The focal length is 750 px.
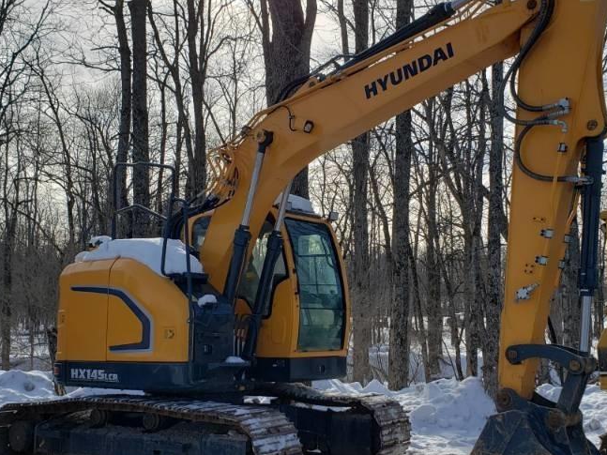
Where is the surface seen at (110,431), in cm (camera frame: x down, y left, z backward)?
(186, 177, -682)

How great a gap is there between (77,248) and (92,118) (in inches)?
212

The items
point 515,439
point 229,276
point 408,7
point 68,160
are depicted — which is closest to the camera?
point 515,439

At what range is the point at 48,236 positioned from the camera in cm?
2943

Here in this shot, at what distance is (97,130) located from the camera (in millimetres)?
30137

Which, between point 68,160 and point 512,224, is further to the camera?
point 68,160

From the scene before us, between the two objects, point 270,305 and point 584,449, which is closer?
point 584,449

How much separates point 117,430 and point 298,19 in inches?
263

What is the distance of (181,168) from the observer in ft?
81.2

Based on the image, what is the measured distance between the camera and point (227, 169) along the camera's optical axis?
699 cm

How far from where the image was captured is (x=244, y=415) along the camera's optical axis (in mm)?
5942

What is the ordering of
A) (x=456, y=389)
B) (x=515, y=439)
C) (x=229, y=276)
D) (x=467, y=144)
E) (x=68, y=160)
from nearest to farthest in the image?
(x=515, y=439)
(x=229, y=276)
(x=456, y=389)
(x=467, y=144)
(x=68, y=160)

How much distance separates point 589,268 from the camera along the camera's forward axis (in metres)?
5.01

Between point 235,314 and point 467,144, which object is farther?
point 467,144

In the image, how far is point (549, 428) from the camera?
484 centimetres

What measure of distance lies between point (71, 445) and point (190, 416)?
5.21 ft

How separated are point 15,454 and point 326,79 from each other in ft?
16.1

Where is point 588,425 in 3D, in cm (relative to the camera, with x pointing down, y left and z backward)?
(238, -343, -893)

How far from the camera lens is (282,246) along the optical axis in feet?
22.9

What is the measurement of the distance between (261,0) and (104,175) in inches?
621

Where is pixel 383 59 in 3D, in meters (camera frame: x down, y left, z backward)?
(-1.34, -0.64, -6.14)

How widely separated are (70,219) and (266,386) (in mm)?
23772

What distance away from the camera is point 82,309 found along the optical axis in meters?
7.07
